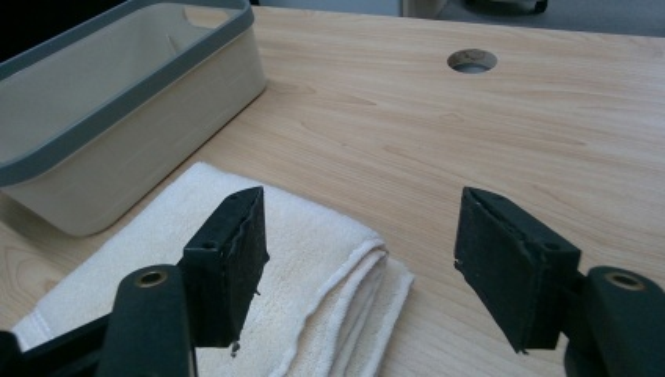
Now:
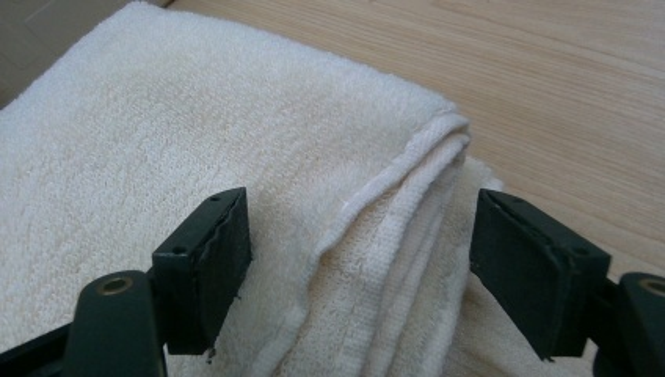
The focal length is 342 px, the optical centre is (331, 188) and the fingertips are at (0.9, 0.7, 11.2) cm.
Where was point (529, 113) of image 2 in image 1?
[441, 227]
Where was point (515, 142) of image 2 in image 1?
[431, 247]
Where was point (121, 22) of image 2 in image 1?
[194, 180]
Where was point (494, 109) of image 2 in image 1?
[421, 222]
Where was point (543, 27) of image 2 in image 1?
[453, 167]
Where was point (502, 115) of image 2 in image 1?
[425, 227]
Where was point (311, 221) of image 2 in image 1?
[301, 299]
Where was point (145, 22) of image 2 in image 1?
[209, 182]
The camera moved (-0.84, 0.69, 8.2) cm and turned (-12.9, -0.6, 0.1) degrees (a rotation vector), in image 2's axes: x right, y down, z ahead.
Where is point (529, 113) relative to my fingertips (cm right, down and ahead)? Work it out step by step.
Same point in image 1: (441, 227)
Lens distortion: small
With the camera's turn undone = (441, 227) rotated by (12.9, 0.6, -0.1) degrees = (445, 149)
Parallax in x = 445 - 529 = -84 px
Pixels from centre = 445 - 331 = 114 px
Depth = (focal length * move right - pixels from centre * move ahead) / parallax = (342 * (-0.84) - 114 * 8.2) / (-84) = (-287.28 - 934.8) / (-84) = -1222.08 / (-84) = 14.5 cm
Right of the camera = (x - centre x) * depth / focal length = (529 - 331) * 14.5 / 342 = 8.4 cm
Down from the camera = (y - centre y) * depth / focal length = (113 - 188) * 14.5 / 342 = -3.2 cm
From the fingertips = (right, down, depth) - fingertips = (8.4, -3.2, 14.5) - (0.9, 0.7, 11.2) = (7.5, -3.9, 3.3) cm
Would the fingertips close on that exact spot? no
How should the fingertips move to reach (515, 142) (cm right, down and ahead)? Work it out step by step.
Same point in image 1: (431, 247)
Lens distortion: small
With the camera's turn undone = (431, 247) rotated by (12.9, 0.6, -0.1) degrees = (434, 169)
Parallax in x = 434 - 515 = -81 px
Pixels from centre = 434 - 331 = 103 px
Depth = (focal length * move right - pixels from centre * move ahead) / parallax = (342 * (-0.84) - 103 * 8.2) / (-81) = (-287.28 - 844.6) / (-81) = -1131.88 / (-81) = 14.0 cm
Right of the camera = (x - centre x) * depth / focal length = (515 - 331) * 14.0 / 342 = 7.5 cm
Down from the camera = (y - centre y) * depth / focal length = (142 - 188) * 14.0 / 342 = -1.9 cm
From the fingertips = (right, down, depth) - fingertips = (7.5, -1.9, 14.0) - (0.9, 0.7, 11.2) = (6.6, -2.6, 2.8) cm
Would the fingertips close on that exact spot? no
